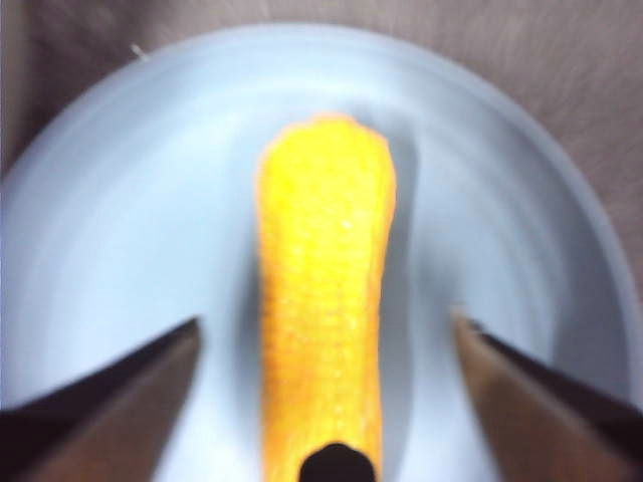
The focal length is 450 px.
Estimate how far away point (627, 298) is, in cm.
13.9
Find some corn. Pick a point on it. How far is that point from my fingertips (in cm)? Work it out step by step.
Where the fingertips would meet: pixel (329, 327), depth ≈ 13.4 cm
Corn: pixel (324, 332), depth ≈ 11.6 cm
Forward = object depth − fingertip depth = 11.6 − 13.4 = -1.8 cm
Right of the fingertips ≈ -0.1 cm
Down from the fingertips ≈ -0.2 cm
Distance = √(forward² + right² + down²) = √((-1.8)² + (-0.1)² + (-0.2)²) = 1.8 cm
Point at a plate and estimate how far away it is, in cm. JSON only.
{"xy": [122, 231], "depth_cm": 16.0}
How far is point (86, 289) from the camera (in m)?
0.159
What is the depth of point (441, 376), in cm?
9.5
